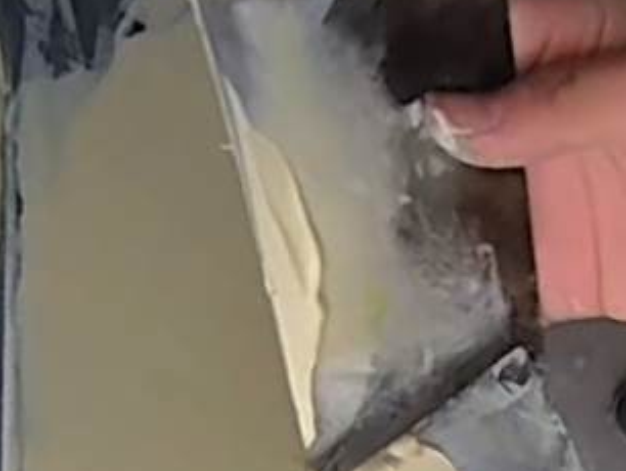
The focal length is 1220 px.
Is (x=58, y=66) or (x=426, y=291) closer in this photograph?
(x=426, y=291)

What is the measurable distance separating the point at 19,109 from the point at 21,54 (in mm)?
24

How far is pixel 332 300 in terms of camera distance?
0.283 m

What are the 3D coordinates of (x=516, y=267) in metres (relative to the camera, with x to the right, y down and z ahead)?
(0.053, 0.008, 0.313)

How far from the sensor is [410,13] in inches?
10.58

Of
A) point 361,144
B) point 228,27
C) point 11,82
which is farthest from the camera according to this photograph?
point 11,82

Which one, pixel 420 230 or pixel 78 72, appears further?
pixel 78 72

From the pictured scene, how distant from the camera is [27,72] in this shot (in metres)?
0.454

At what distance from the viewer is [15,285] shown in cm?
42.4

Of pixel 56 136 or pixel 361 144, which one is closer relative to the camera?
pixel 361 144

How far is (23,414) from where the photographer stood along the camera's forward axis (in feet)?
1.349

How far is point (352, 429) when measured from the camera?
302 millimetres

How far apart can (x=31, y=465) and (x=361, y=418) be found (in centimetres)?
15.0

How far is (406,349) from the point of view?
0.303 meters

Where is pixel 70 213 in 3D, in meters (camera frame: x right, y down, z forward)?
(-0.086, -0.007, 0.441)

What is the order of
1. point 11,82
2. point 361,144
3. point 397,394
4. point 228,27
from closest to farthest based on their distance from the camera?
point 228,27 → point 361,144 → point 397,394 → point 11,82

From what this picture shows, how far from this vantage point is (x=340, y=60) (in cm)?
26.4

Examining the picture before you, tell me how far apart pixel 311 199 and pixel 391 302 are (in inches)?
1.55

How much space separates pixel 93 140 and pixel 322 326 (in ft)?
0.664

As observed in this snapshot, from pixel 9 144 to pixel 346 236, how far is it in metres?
0.198

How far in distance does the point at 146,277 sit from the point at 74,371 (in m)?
0.044

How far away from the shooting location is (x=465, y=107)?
272 millimetres

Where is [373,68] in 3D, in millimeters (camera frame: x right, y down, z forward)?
(13, -37, 269)
